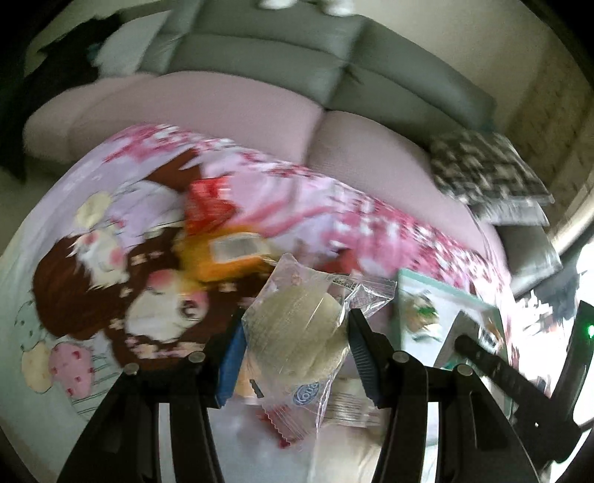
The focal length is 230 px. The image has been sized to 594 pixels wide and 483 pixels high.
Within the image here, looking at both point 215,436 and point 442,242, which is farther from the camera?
point 442,242

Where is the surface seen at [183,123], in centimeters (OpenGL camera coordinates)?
(-24.3, 28.5, -39.0)

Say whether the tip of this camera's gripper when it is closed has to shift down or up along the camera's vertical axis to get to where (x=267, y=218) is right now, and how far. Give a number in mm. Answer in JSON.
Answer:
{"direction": "up", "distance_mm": 83}

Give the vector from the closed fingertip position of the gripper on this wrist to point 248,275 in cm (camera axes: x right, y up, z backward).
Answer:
(-5.1, 1.4, -10.9)

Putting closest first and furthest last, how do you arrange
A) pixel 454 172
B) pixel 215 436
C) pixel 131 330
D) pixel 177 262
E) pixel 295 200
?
pixel 215 436 < pixel 131 330 < pixel 177 262 < pixel 295 200 < pixel 454 172

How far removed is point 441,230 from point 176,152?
55.1 cm

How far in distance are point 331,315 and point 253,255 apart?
117mm

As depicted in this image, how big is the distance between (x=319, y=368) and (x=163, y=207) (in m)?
0.252

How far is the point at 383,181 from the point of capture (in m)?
0.459

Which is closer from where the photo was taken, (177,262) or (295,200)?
(177,262)

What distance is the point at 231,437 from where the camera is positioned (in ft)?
0.478

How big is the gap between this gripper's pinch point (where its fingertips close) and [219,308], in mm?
111

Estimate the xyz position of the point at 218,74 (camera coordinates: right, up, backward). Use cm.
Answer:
(-29.6, 69.4, -63.1)

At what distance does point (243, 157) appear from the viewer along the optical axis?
1.137 ft

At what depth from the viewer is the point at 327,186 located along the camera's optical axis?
1.219 ft

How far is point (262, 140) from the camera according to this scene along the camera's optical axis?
0.430m

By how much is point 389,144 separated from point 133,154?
0.667m

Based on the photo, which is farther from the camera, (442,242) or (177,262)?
(442,242)

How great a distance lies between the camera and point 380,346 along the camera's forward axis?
0.082m

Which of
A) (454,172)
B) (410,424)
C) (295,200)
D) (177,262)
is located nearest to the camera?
(410,424)

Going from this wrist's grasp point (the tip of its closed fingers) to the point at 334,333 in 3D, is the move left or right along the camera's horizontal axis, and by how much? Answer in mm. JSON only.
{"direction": "right", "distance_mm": 19}

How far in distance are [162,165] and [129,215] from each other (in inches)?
4.23

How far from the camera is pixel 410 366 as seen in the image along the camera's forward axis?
0.067m

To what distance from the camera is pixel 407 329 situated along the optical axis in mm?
258

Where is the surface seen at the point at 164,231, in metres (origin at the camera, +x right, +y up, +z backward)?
(-0.150, 0.028, -0.229)

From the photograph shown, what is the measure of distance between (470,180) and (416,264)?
15.55 inches

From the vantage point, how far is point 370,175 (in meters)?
0.458
